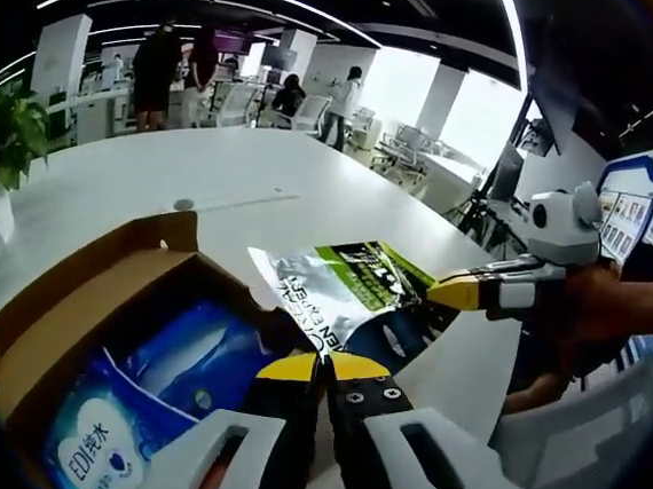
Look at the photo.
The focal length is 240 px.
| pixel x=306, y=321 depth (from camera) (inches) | 5.5 |
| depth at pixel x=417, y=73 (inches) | 162.8 |
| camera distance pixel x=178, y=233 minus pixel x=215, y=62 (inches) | -67.2 |
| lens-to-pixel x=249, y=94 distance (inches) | 86.3 |
